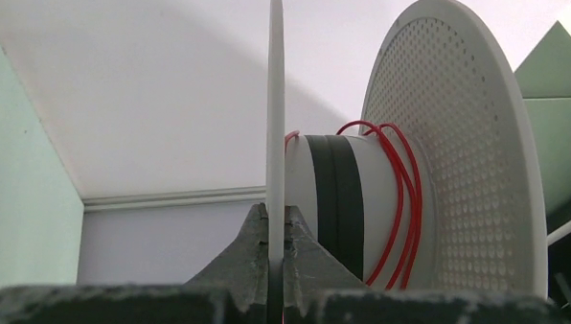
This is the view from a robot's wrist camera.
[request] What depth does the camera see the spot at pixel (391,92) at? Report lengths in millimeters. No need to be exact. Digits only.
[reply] 210
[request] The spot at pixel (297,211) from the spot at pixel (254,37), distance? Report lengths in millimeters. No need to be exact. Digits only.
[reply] 587
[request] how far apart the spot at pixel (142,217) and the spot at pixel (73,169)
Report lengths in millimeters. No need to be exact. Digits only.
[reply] 208
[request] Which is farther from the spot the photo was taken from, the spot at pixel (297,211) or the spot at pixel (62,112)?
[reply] spot at pixel (62,112)
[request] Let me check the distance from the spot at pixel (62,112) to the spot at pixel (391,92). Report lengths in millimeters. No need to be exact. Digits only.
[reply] 704
